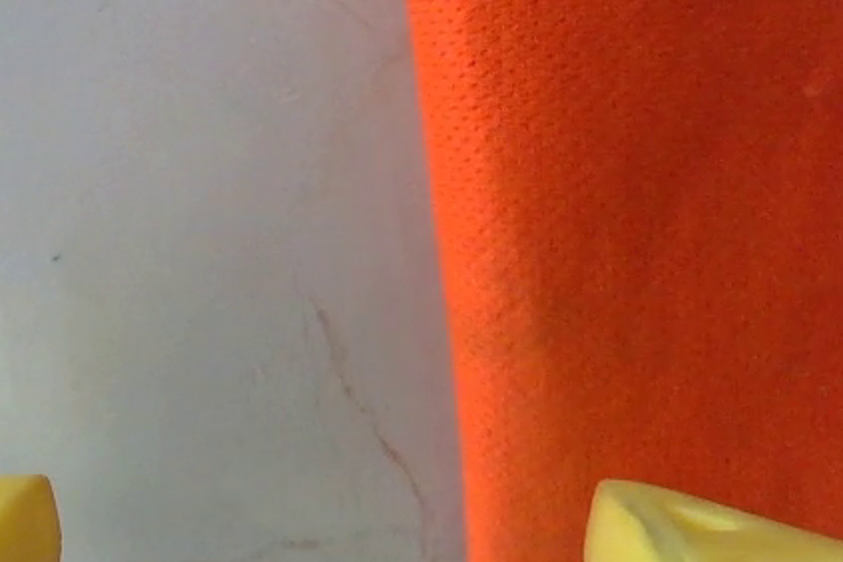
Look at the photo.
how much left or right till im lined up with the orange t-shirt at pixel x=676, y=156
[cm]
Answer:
right by 4.4 centimetres
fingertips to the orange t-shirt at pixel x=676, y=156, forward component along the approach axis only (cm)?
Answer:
2.5 centimetres
